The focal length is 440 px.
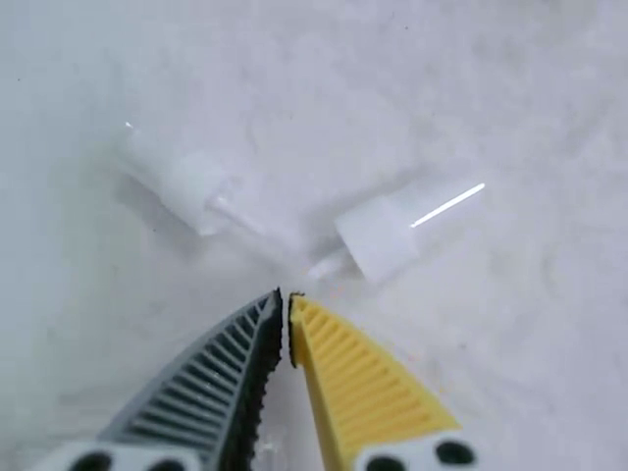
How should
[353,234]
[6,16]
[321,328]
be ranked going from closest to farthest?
[321,328] < [353,234] < [6,16]

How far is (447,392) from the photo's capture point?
0.450ft

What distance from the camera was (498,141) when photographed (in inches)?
5.49

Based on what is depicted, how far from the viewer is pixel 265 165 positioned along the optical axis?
15.8 cm

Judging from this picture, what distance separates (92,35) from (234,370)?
16.0cm

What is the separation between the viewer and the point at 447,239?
0.140 m

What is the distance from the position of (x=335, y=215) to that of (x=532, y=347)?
0.237 feet

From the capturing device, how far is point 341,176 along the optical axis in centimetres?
15.1

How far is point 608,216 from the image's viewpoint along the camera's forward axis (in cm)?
13.0

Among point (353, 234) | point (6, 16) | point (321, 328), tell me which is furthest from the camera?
point (6, 16)

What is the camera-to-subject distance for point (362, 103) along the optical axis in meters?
0.152

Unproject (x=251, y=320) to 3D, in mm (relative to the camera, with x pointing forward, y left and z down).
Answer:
(117, 17, 22)

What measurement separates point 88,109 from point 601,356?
20.0 centimetres

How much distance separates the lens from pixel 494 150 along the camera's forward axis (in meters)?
0.139

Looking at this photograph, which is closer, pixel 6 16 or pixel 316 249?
pixel 316 249

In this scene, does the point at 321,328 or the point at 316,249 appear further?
the point at 316,249

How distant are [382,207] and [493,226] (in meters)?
0.034

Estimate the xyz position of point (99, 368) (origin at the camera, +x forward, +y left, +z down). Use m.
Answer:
(0.166, 0.081, 0.048)

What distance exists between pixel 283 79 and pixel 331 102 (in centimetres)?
2.1

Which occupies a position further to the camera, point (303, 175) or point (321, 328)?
point (303, 175)

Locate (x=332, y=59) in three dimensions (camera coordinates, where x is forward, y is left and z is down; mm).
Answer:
(156, -6, -63)

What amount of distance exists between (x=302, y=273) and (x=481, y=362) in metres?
0.062

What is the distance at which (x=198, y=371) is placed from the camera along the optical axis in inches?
3.81
